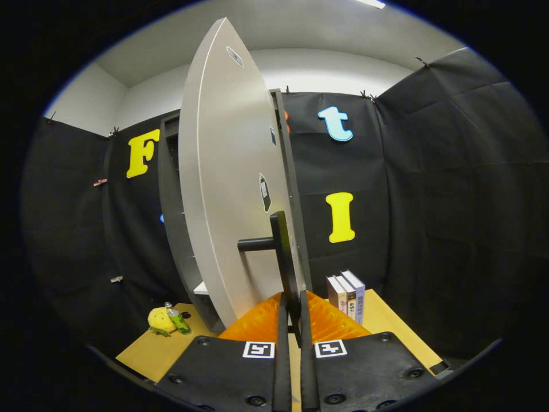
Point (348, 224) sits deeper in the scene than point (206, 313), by 43 cm.
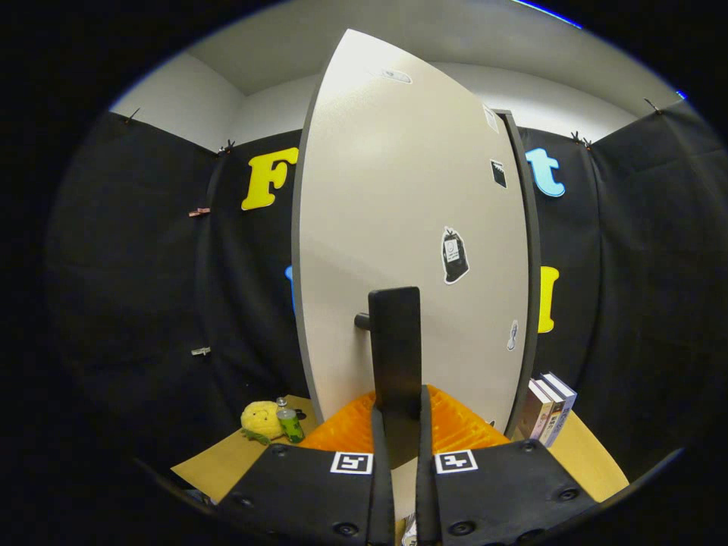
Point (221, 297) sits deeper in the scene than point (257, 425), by 35 cm.
